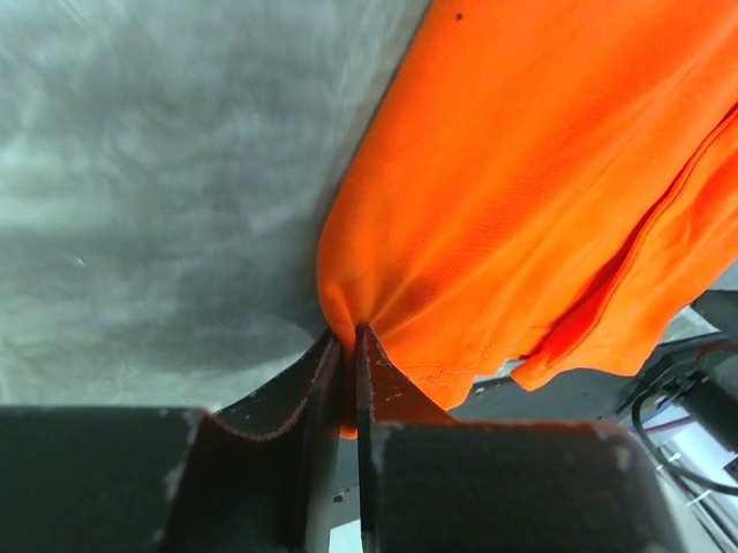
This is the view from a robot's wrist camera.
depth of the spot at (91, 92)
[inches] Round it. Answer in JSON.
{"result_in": 3}
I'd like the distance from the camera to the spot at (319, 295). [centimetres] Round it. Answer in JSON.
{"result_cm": 13}
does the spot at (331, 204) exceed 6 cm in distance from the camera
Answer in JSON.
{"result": true}
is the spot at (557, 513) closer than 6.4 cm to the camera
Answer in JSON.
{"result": true}
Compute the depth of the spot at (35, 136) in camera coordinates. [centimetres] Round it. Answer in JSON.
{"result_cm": 8}
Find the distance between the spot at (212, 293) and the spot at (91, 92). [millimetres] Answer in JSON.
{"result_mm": 55}
